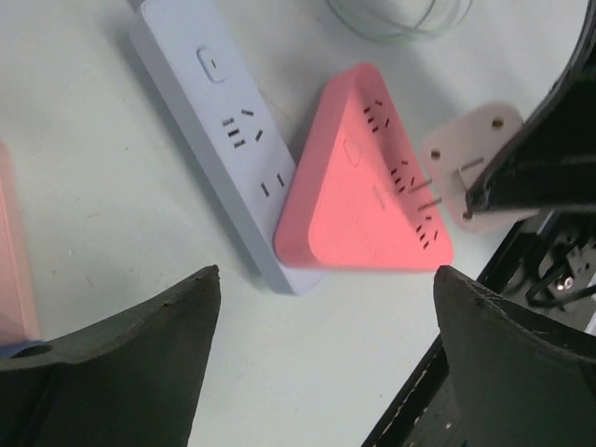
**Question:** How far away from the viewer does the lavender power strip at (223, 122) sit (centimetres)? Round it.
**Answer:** 22

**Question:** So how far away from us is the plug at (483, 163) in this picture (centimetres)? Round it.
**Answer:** 21

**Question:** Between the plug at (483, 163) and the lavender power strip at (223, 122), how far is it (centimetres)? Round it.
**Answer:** 14

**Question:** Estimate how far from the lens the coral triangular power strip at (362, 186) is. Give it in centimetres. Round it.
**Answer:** 23

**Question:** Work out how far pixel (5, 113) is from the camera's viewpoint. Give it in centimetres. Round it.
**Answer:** 21

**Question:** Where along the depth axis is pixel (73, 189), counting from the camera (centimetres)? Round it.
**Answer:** 22

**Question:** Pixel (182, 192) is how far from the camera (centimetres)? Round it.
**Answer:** 24

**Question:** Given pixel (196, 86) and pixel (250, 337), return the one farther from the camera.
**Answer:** pixel (250, 337)

